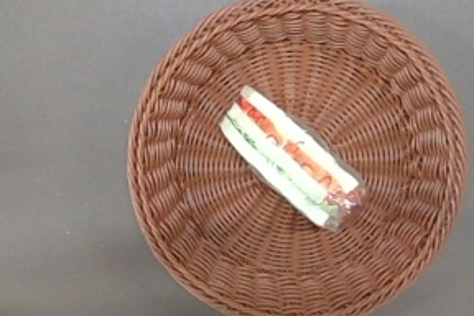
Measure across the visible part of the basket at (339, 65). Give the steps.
Physical span: about 28.7 cm
Opposite edges: (129, 159), (464, 159)
Apparent span = 464 - 129 = 335 px
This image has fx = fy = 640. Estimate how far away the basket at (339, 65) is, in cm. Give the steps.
Distance from the camera = focal length * physical span / apparent span = 640 * 28.7 / 335 = 54.8 cm
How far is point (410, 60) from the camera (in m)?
0.531
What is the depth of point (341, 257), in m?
0.606
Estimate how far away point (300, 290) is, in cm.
59.9
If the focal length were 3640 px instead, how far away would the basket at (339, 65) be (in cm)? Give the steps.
Distance from the camera = focal length * physical span / apparent span = 3640 * 28.7 / 335 = 311.8 cm
